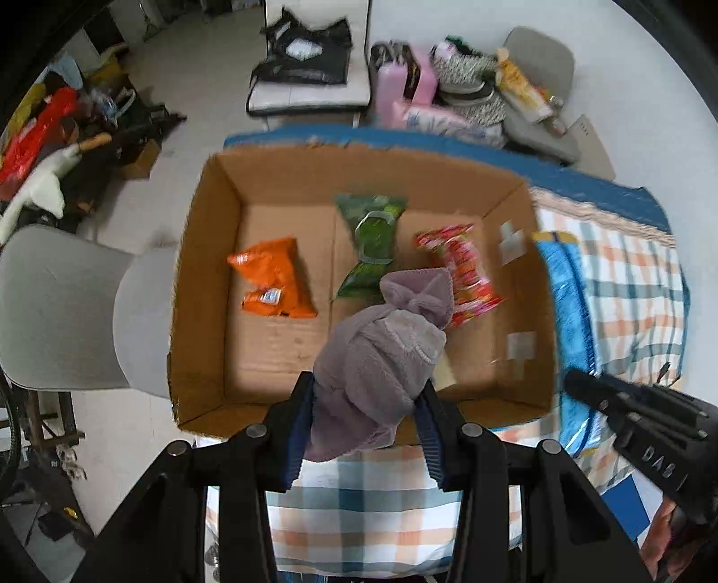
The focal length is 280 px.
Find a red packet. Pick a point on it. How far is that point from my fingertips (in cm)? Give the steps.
Where the fingertips would meet: pixel (360, 377), depth ≈ 13.1 cm
Red packet: pixel (466, 273), depth ≈ 29.0 cm
Forward = object depth − fingertip depth = 29.0 − 13.1 = 15.9 cm
Right of the fingertips ≈ 11.7 cm
Down from the fingertips ≈ -7.0 cm
Straight-line distance = √(forward² + right² + down²) = √(15.9² + 11.7² + (-7.0)²) = 20.9 cm
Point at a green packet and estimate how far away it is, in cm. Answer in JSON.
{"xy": [373, 238], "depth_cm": 26.9}
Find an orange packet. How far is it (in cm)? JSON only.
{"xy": [272, 277], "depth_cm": 25.2}
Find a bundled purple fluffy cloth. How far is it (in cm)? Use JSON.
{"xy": [382, 350], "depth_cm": 10.7}
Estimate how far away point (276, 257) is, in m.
0.25
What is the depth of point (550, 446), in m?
0.06
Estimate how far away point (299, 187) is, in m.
0.28
